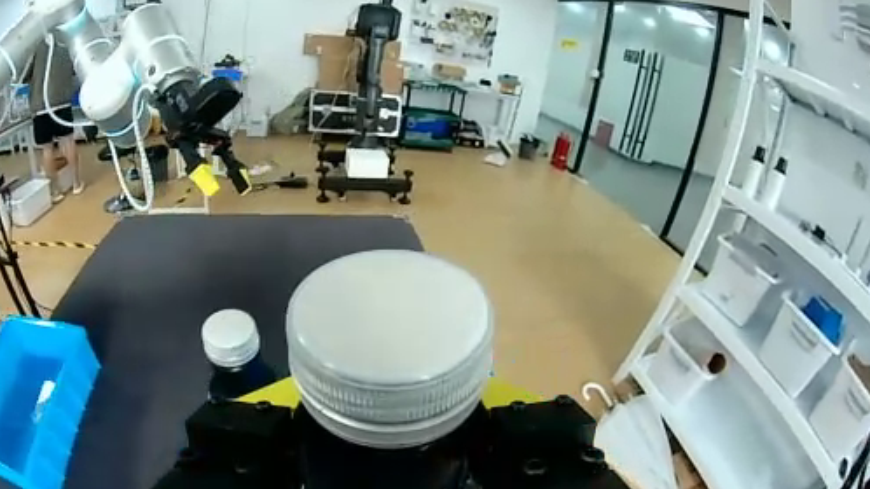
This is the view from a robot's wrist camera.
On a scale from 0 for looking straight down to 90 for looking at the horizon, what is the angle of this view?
about 61 degrees
